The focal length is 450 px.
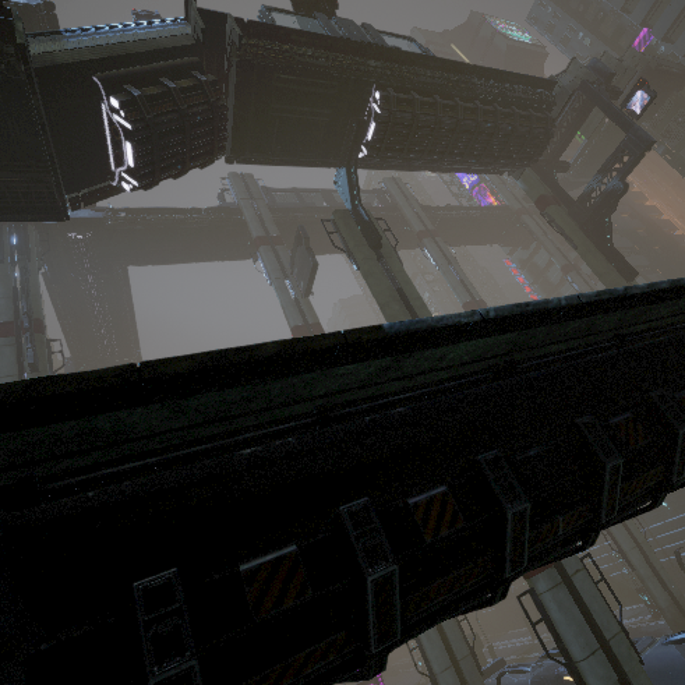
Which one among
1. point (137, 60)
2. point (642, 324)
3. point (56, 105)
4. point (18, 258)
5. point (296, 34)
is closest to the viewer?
point (642, 324)

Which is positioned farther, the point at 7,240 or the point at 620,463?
the point at 7,240

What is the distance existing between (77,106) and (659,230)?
209 feet

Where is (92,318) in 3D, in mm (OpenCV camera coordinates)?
(-21418, -1966, 41163)

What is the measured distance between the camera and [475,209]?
50231 millimetres

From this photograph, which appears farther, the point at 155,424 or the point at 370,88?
the point at 370,88

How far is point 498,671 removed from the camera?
25.3m

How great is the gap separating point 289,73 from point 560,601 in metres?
21.8

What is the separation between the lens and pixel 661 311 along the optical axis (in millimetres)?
5680

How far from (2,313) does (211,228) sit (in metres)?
16.5

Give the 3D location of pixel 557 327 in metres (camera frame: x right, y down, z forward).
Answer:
(2.29, -0.16, 4.55)

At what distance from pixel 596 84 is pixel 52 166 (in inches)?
1167

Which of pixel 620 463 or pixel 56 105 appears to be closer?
pixel 620 463

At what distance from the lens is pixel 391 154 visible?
2222 centimetres

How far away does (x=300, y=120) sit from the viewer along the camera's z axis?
810 inches

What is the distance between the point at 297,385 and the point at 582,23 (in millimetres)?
65255

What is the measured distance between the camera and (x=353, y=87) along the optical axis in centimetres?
2016

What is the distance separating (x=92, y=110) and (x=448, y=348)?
654 inches

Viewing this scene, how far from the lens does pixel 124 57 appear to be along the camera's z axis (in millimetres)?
15474

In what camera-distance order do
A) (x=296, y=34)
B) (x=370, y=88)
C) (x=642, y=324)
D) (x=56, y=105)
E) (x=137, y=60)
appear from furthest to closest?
1. (x=370, y=88)
2. (x=296, y=34)
3. (x=137, y=60)
4. (x=56, y=105)
5. (x=642, y=324)

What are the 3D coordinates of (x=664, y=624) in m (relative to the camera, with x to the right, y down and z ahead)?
(25.23, 22.01, 31.75)

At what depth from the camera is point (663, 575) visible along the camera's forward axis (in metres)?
26.3

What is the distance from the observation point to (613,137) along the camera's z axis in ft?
141
